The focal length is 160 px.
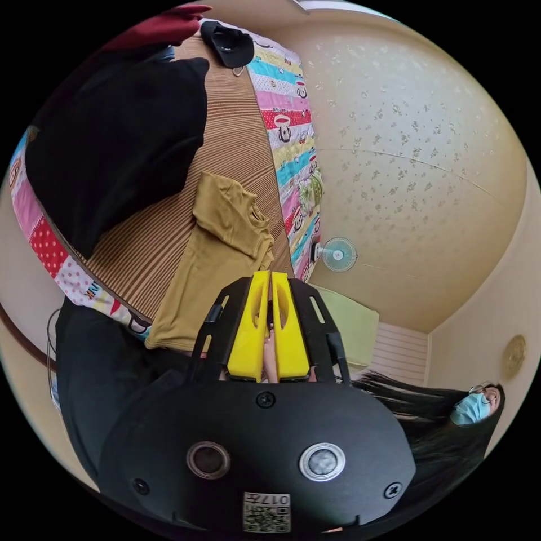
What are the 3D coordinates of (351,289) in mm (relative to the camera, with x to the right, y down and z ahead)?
(1521, 260, 2883)

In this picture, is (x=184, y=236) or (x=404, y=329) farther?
(x=404, y=329)

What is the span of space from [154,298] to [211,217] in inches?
14.55

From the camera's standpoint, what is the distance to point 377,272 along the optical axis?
2297 millimetres

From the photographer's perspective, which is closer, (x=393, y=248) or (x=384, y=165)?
(x=384, y=165)

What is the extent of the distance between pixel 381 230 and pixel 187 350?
236.5 centimetres

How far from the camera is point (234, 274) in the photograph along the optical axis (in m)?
0.831

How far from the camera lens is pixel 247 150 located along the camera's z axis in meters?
0.647

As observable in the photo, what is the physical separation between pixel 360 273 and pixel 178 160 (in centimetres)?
281.0

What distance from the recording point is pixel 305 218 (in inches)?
63.85

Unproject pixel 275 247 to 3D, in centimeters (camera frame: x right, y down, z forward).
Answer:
(1.2, -21.7, 117.5)

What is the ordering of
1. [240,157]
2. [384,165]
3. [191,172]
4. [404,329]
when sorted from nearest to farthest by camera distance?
[191,172] < [240,157] < [384,165] < [404,329]

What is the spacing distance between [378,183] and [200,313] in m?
2.057

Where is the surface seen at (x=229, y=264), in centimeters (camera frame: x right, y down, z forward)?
(-22.3, -5.8, 78.1)

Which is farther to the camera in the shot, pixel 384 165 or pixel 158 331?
pixel 384 165

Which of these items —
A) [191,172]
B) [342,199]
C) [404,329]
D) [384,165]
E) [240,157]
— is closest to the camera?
[191,172]

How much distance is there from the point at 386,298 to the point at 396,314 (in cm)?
65.3

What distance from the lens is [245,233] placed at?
83.6 centimetres

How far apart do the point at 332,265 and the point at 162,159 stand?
2074mm

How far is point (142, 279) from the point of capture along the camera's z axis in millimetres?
408

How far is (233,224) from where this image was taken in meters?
0.722

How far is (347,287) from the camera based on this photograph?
2.883m

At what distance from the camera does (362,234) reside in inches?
77.32
